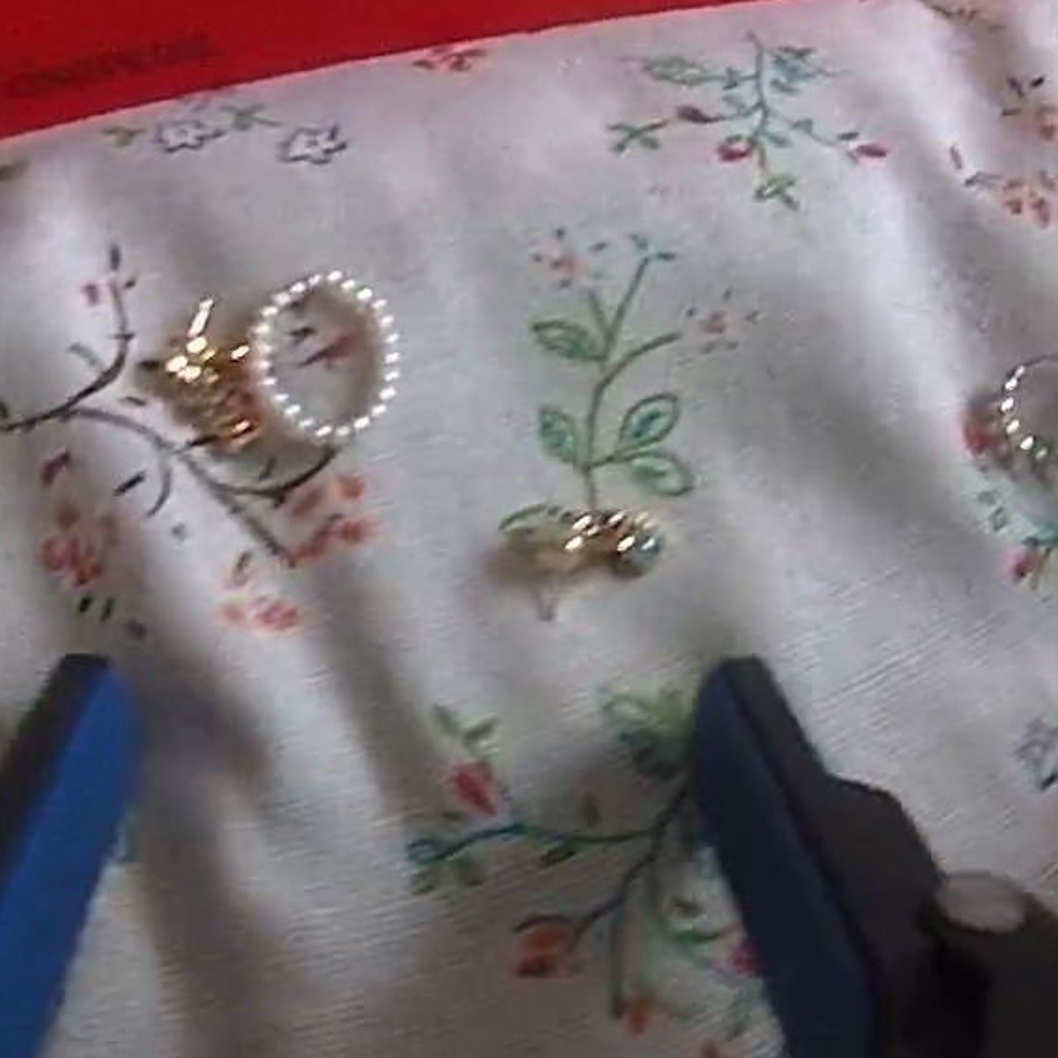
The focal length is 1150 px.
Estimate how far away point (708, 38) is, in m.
0.177
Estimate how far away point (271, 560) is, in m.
0.128
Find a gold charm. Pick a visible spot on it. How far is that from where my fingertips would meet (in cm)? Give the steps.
Where the fingertips would meet: at (401, 695), depth ≈ 13.1 cm
Gold charm: at (209, 387), depth ≈ 13.9 cm
Forward = object depth − fingertip depth = 13.9 − 13.1 = 0.8 cm
Right of the fingertips ≈ -2.3 cm
Down from the fingertips ≈ -3.6 cm
Distance = √(forward² + right² + down²) = √(0.8² + (-2.3)² + (-3.6)²) = 4.3 cm
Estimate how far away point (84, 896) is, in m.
0.094
